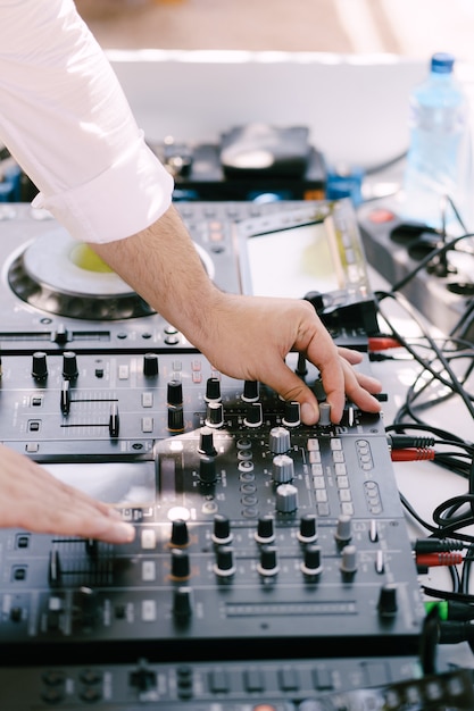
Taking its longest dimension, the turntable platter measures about 21 centimeters.
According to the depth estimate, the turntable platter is 171 centimeters from the camera.
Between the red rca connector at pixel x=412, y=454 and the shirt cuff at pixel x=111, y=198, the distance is 38 centimeters.
